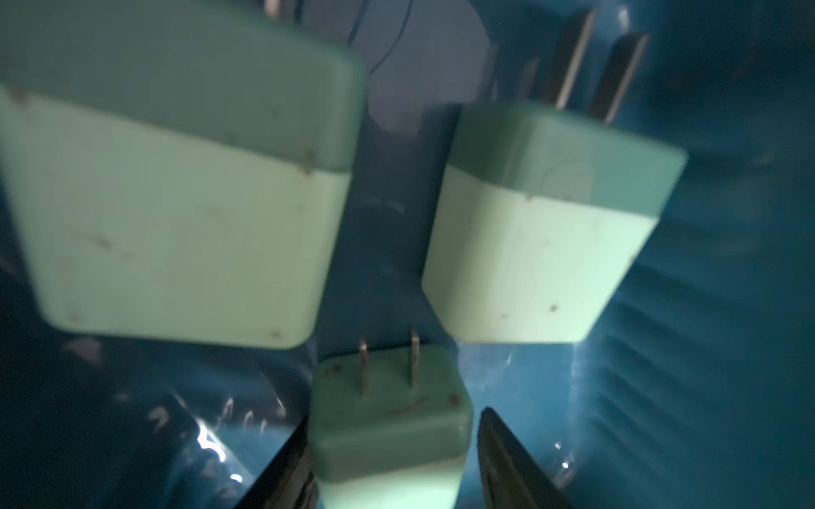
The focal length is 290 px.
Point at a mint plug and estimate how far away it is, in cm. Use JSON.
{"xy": [389, 436], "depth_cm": 7.0}
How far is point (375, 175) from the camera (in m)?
0.07
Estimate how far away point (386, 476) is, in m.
0.07
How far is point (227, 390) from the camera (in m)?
0.09
